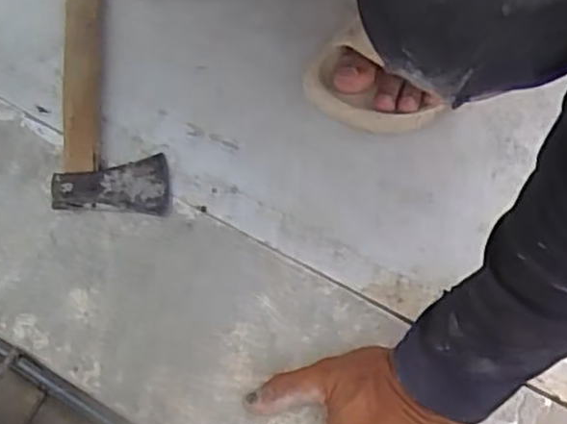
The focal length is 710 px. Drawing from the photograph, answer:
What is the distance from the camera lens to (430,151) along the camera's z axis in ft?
2.125

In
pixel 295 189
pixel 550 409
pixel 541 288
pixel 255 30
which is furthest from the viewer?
pixel 255 30

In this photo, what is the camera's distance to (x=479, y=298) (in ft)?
1.390

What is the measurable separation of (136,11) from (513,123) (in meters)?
0.368

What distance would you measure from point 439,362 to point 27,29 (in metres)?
0.470

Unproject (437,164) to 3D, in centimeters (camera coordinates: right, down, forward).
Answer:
(13.3, -4.1, 64.1)

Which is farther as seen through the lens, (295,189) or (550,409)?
(295,189)

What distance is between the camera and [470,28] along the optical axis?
274 millimetres

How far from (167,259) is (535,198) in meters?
0.293

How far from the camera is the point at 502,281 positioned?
404 mm

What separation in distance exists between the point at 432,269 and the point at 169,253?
0.212m

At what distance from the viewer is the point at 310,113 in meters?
0.655

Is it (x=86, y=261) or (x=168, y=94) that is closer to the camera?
(x=86, y=261)

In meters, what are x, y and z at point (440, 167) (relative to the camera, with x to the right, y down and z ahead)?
(0.135, -0.038, 0.639)

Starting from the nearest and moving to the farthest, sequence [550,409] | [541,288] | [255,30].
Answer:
1. [541,288]
2. [550,409]
3. [255,30]

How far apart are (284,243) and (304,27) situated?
9.05 inches

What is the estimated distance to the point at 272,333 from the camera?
1.810 ft

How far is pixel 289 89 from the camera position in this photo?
0.664m

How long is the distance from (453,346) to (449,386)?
0.093ft

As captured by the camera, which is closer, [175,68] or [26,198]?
[26,198]

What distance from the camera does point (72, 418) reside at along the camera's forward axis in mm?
585

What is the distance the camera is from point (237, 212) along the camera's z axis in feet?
1.955

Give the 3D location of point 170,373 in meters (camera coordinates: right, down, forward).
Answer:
(-0.084, 0.121, 0.527)
